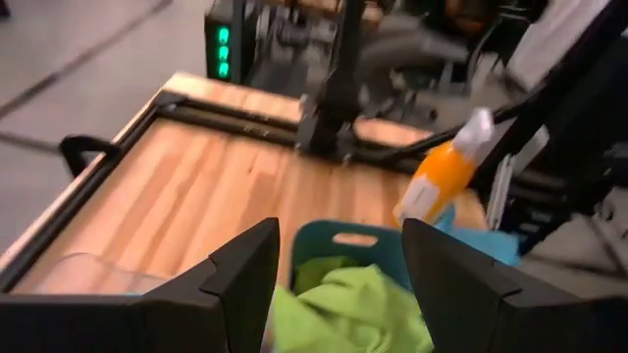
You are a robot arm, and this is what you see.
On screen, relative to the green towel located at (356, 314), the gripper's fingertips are higher.
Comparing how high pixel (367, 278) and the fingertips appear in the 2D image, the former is lower.
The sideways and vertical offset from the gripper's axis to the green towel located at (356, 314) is 0.033 m right and 0.199 m down.
